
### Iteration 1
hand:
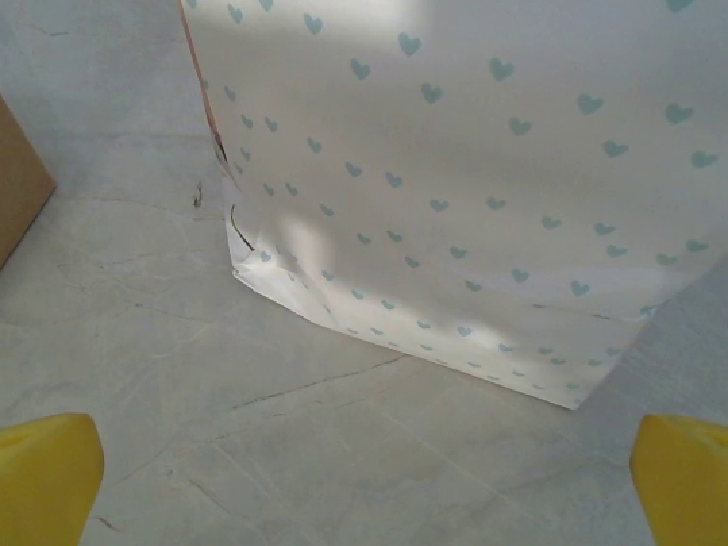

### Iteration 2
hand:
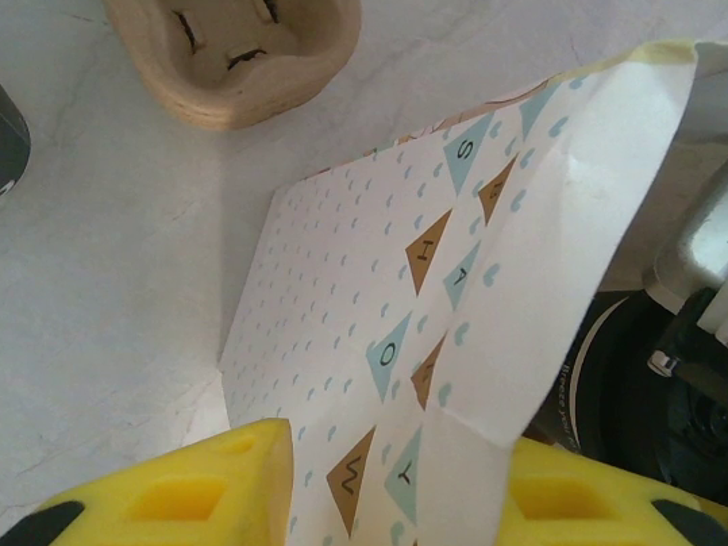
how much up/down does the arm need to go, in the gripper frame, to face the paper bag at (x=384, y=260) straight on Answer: Up by 1.5 cm.
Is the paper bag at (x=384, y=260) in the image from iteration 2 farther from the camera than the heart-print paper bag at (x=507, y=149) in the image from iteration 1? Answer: Yes.
